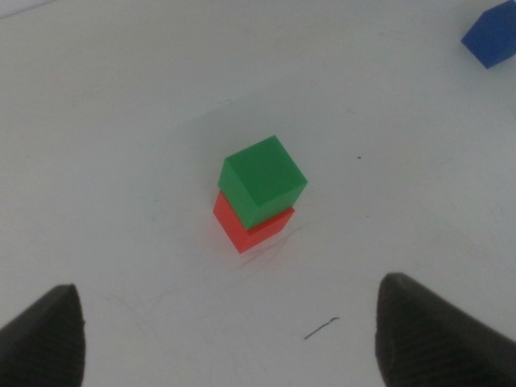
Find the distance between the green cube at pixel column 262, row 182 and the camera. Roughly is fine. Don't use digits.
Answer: thirty-eight centimetres
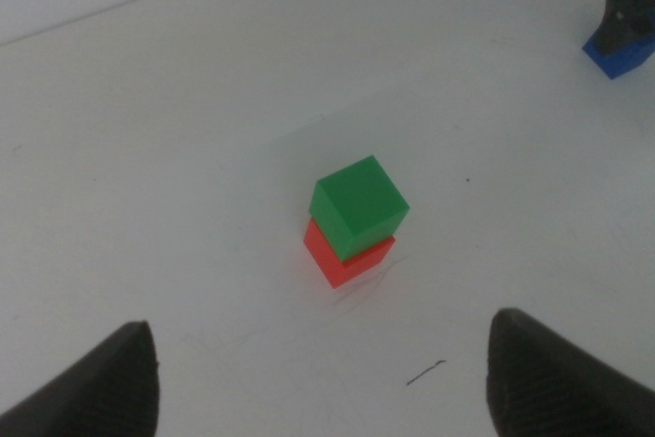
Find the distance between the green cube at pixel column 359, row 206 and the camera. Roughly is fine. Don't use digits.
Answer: thirty-eight centimetres
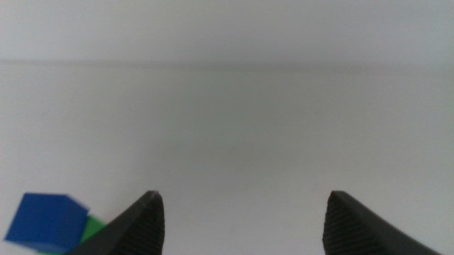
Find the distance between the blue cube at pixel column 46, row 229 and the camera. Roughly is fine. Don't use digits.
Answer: thirty-four centimetres
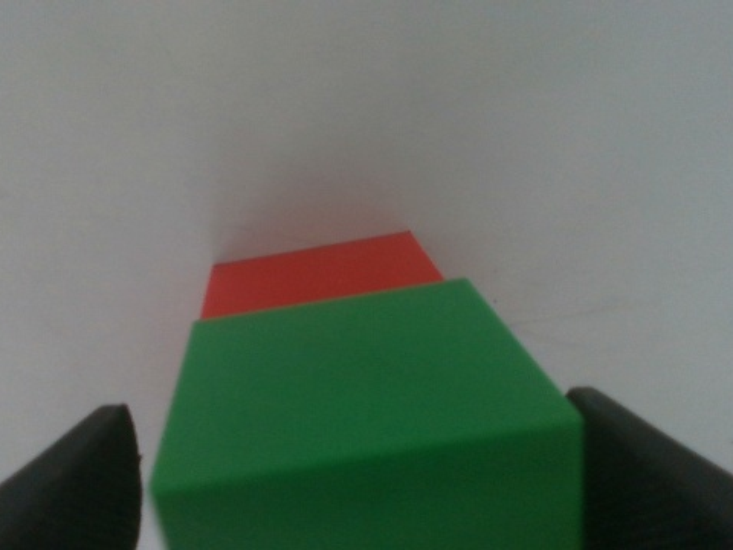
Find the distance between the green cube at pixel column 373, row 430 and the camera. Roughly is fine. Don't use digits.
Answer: nine centimetres
